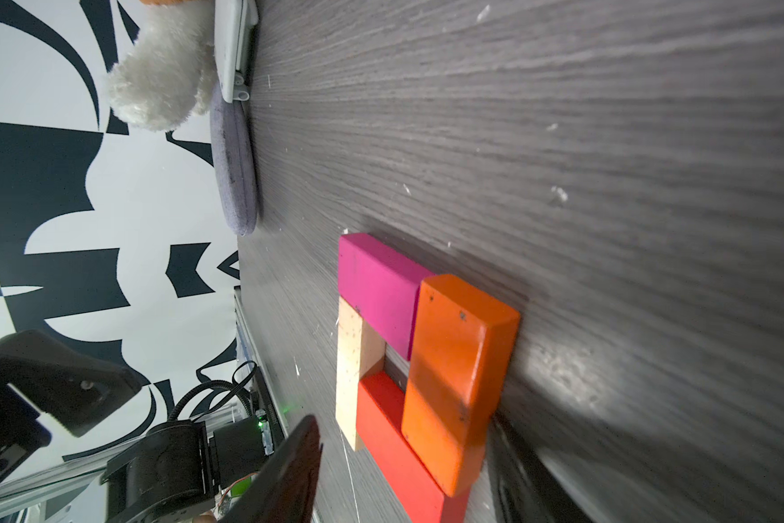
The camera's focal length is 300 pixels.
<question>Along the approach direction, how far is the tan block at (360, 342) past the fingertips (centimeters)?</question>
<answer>About 4 cm.</answer>
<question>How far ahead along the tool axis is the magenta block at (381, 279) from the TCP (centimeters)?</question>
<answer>About 4 cm.</answer>
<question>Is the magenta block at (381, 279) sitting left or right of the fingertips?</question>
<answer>Left.</answer>
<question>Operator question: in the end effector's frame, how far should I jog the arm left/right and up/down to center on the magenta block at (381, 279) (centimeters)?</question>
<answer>1 cm left, 3 cm up.</answer>
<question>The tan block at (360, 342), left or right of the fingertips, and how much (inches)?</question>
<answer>1 in left.</answer>
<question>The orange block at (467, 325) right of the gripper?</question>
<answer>Yes.</answer>
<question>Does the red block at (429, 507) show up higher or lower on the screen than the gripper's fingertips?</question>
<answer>Lower.</answer>
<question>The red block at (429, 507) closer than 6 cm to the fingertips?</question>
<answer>Yes.</answer>
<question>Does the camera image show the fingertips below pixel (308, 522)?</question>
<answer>No.</answer>
